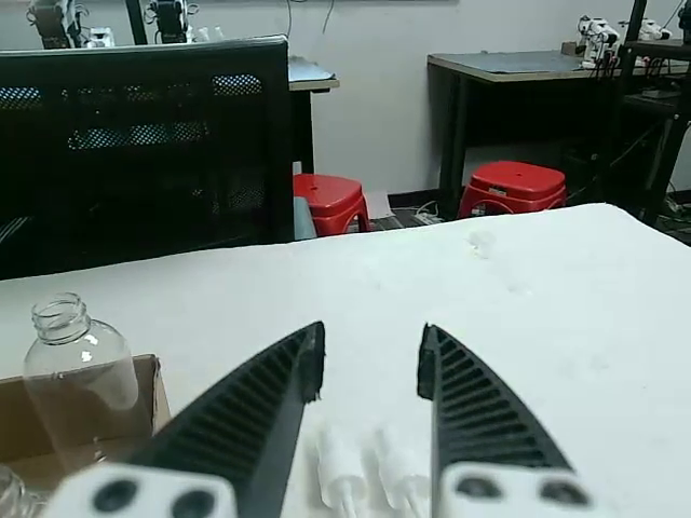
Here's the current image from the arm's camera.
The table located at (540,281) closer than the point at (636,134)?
Yes.
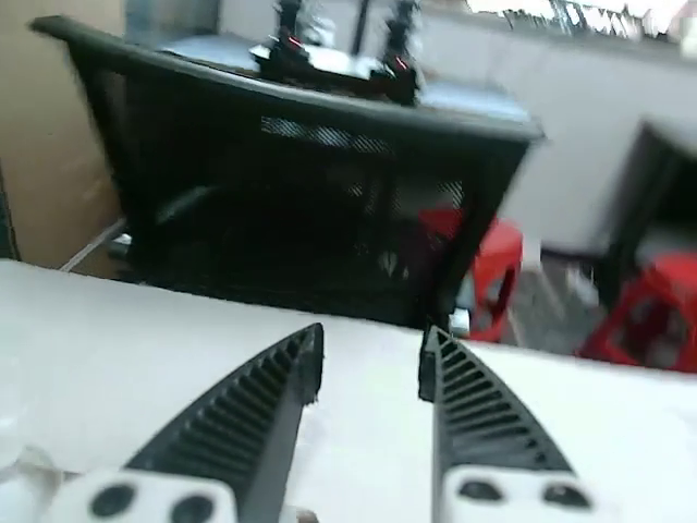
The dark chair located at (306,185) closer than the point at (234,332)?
No.
